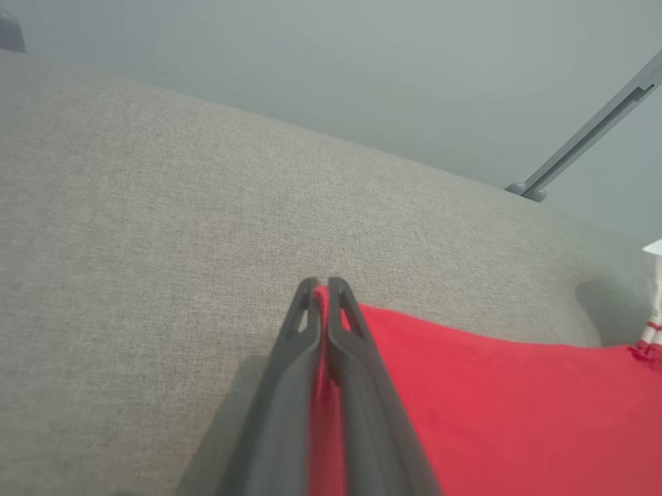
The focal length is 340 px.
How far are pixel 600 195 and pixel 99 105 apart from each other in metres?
1.02

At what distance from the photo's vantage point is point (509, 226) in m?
0.32

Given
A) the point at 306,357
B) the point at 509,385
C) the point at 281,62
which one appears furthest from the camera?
the point at 281,62

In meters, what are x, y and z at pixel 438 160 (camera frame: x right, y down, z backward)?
(0.219, -0.178, -0.695)

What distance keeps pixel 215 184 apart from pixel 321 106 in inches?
17.00

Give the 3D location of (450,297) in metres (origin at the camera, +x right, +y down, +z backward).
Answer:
(0.078, 0.033, -0.218)

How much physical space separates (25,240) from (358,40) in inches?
20.03

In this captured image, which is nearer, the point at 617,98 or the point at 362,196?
the point at 362,196

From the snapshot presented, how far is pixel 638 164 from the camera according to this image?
760mm

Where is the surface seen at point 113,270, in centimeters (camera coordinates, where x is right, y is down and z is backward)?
(-9.7, 1.0, -14.9)

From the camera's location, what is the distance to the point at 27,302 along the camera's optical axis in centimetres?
12.7

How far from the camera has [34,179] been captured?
16.4cm

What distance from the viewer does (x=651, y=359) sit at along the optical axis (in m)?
0.23

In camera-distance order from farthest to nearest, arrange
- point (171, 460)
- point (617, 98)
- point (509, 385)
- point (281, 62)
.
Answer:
point (617, 98), point (281, 62), point (509, 385), point (171, 460)

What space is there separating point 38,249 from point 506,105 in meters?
0.70

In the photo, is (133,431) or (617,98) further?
(617,98)

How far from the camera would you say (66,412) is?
4.34 inches

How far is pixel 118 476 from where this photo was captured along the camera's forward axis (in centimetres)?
10.5

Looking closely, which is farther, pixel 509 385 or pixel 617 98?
pixel 617 98

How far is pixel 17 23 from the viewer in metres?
0.45

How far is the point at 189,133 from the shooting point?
0.23 m

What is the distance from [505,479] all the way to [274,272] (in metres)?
0.14

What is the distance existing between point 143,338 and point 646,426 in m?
0.27
